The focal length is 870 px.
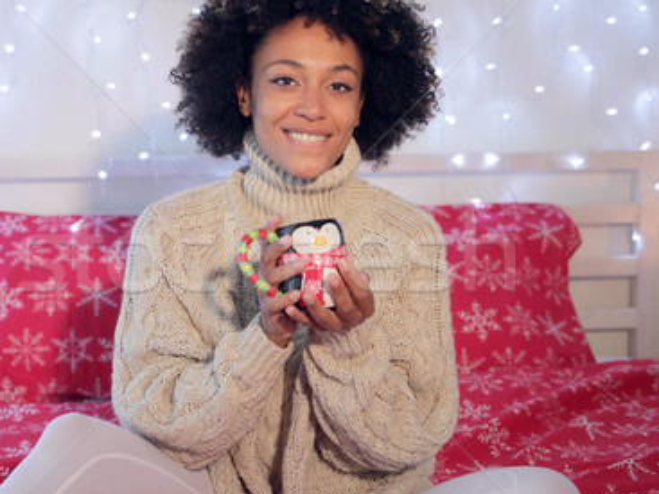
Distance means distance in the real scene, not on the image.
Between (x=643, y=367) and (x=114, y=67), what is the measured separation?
139 cm

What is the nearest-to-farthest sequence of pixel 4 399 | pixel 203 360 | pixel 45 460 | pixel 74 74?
pixel 45 460 < pixel 203 360 < pixel 4 399 < pixel 74 74

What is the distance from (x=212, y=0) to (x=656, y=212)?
1392 mm

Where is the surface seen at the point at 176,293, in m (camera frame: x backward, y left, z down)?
(-1.19, 0.21, 0.06)

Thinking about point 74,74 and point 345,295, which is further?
point 74,74

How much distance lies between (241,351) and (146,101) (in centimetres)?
125

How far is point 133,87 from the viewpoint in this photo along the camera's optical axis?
2.12 m

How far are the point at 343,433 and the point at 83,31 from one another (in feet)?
4.60

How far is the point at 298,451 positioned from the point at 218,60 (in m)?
0.65

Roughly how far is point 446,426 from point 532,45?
1.40 metres

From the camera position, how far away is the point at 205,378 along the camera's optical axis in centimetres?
105

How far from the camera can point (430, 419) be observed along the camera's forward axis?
1172mm

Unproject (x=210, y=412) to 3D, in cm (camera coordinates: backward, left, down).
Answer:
(-103, 14, 20)

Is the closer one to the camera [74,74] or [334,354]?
[334,354]

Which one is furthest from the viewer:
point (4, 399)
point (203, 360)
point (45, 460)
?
point (4, 399)

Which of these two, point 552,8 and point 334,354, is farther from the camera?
point 552,8

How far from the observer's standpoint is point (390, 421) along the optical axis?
1.09m

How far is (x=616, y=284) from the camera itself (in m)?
2.36

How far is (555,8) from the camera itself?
2288 millimetres

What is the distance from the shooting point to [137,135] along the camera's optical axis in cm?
215

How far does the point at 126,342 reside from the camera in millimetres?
1165

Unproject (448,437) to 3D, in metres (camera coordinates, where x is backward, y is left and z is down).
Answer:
(-1.16, -0.15, 0.25)

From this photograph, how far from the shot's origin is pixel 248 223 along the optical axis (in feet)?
4.09
